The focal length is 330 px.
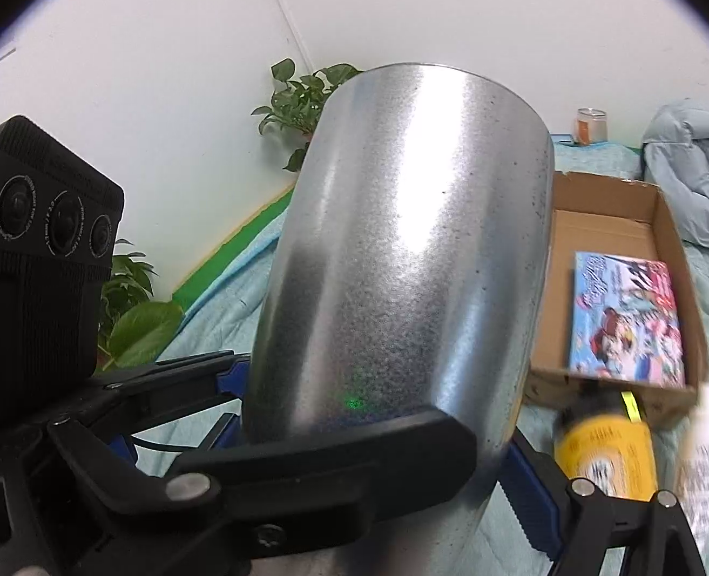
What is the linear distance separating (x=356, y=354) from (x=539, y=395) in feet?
0.738

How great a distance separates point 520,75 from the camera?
0.695m

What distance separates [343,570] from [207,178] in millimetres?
940

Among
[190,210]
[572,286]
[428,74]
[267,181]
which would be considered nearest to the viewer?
[428,74]

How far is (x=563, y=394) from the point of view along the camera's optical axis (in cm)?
21.3

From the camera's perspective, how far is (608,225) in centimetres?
38.5

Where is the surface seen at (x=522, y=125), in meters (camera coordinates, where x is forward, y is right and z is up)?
(0.087, 0.053, 0.053)

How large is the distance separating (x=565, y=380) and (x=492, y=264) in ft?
0.620

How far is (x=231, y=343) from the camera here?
1.527 ft

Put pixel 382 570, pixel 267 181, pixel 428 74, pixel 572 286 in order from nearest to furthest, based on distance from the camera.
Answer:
pixel 382 570 → pixel 428 74 → pixel 572 286 → pixel 267 181

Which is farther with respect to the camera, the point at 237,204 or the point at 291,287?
the point at 237,204

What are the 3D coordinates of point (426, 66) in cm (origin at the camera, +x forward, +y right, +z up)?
(8.7, 2.2, 7.2)

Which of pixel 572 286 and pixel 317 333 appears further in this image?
pixel 572 286

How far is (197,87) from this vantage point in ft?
2.332

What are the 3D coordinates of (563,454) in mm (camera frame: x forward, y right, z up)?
(169, 140, -109)

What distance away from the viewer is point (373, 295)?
0.078m

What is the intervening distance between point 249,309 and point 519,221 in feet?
1.613

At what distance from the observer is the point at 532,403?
0.792 feet

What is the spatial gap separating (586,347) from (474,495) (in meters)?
0.245

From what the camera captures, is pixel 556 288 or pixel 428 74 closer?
pixel 428 74

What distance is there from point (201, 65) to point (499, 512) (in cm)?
108.2

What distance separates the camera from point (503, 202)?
8.1cm

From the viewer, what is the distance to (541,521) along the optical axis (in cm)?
6.0
